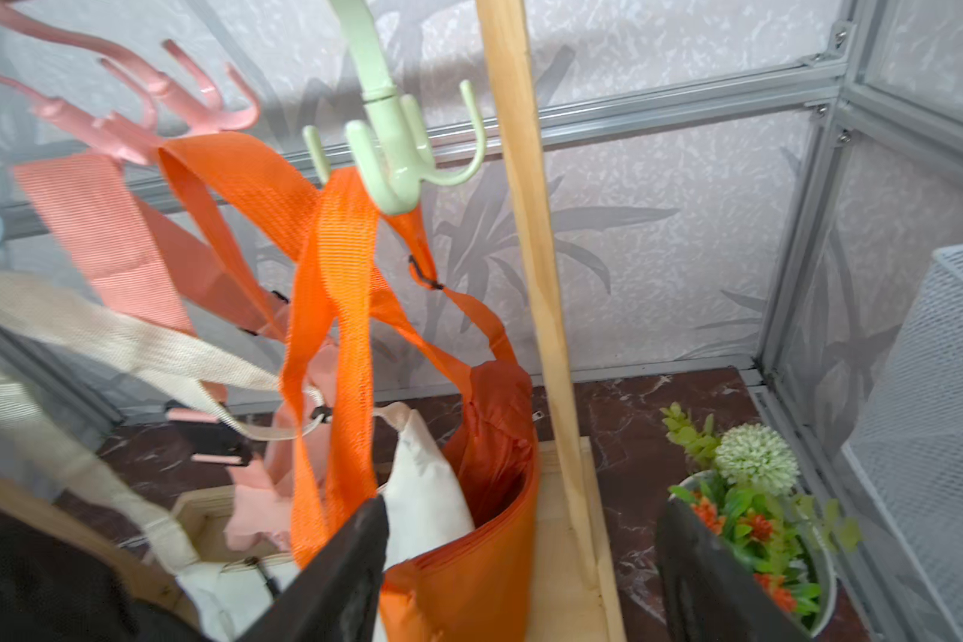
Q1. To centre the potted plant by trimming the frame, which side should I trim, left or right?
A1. left

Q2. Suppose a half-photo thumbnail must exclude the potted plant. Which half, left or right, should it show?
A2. left

